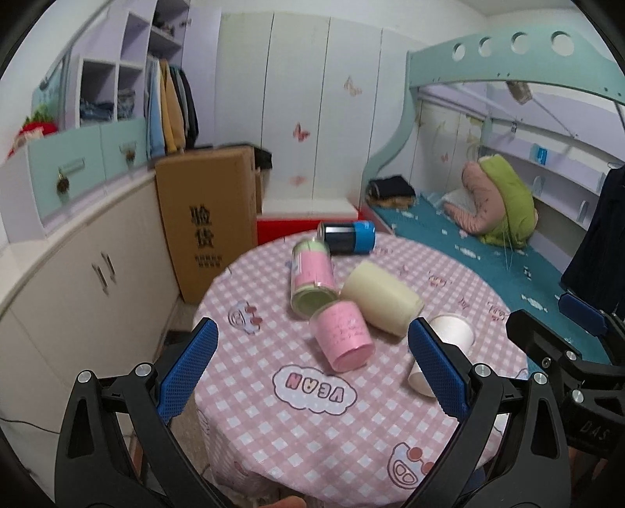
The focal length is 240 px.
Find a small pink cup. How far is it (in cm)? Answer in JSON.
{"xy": [339, 328], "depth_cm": 25.7}
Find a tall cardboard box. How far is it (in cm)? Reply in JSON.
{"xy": [207, 189], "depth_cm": 94.7}
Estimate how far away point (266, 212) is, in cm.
148.4
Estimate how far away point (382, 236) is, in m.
0.586
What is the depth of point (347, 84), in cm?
137.3
